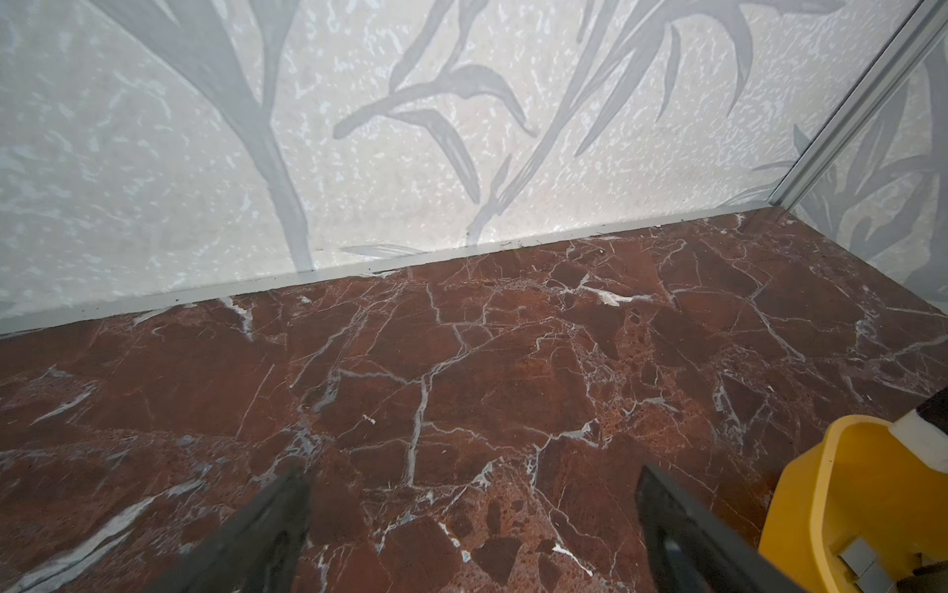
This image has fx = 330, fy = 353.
the yellow bin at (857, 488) side relative to gripper (left/right) ... right
the yellow bin forward separation from the jaw tips along the approach axis (millimeters) ... 102
Up or down in image to aim the gripper at the yellow bin ... down
